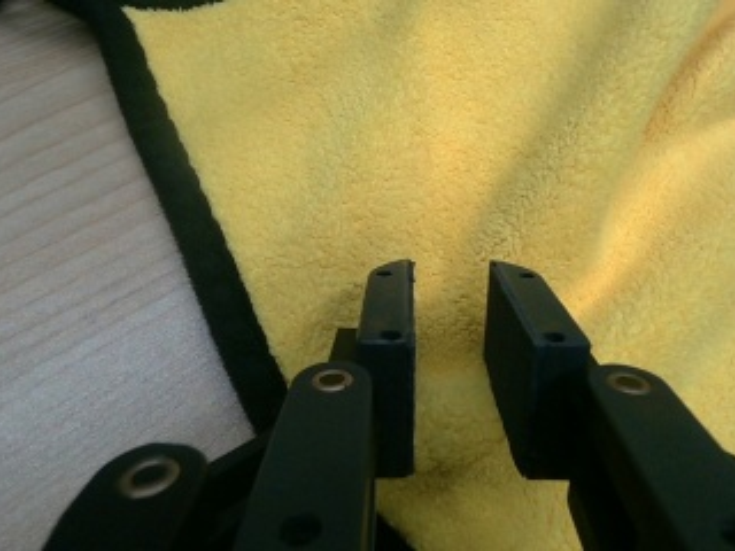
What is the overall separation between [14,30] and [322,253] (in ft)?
0.381

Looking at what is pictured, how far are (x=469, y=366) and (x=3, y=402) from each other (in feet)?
0.293

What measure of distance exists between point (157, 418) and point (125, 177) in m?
0.060

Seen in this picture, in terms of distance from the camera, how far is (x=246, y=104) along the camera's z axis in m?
0.121

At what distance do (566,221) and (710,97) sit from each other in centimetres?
8.7

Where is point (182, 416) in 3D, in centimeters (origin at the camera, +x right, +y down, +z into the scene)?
(-3.6, 2.8, 10.1)

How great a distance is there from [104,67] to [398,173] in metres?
0.090

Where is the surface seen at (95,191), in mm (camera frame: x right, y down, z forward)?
(-64, -20, 121)

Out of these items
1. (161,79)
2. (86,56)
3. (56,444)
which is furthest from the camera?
(86,56)

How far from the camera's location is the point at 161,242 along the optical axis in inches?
4.61

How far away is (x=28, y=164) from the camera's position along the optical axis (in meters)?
0.123

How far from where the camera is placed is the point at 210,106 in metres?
0.118

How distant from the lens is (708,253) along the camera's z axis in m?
0.113

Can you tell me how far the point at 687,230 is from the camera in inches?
4.60

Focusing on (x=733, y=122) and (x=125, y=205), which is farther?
(x=733, y=122)

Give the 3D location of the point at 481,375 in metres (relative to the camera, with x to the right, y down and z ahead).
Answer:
(0.022, 0.020, 0.096)

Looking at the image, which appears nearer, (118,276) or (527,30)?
(118,276)

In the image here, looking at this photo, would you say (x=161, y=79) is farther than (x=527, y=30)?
No

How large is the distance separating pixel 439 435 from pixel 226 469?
0.132 ft

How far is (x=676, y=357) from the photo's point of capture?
98 mm

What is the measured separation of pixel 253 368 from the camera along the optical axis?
0.317 ft

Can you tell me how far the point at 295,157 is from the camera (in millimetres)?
112

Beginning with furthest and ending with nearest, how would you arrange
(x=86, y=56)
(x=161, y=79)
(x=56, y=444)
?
(x=86, y=56) → (x=161, y=79) → (x=56, y=444)
